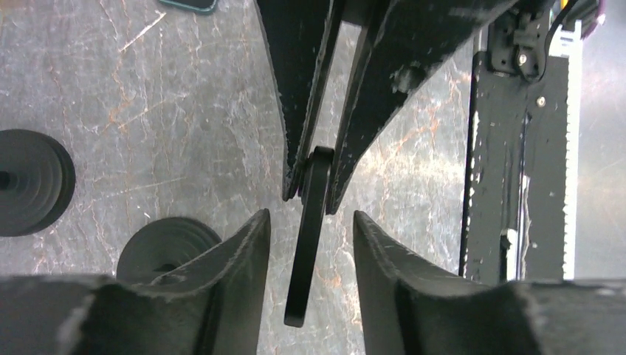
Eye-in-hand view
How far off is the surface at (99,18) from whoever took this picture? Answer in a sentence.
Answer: Relative to the camera, the surface at (99,18) sits at a depth of 14.3 in.
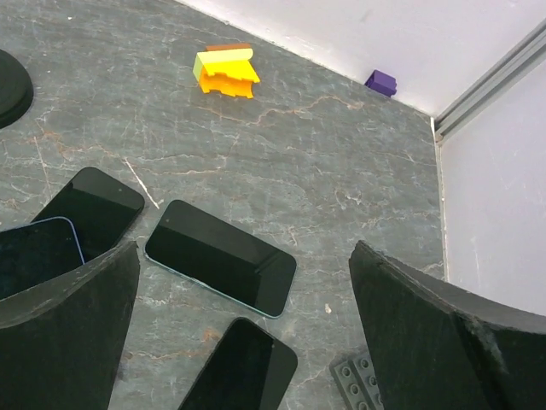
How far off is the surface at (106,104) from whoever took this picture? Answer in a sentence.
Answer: Relative to the camera, the surface at (106,104) sits at a depth of 15.8 in.
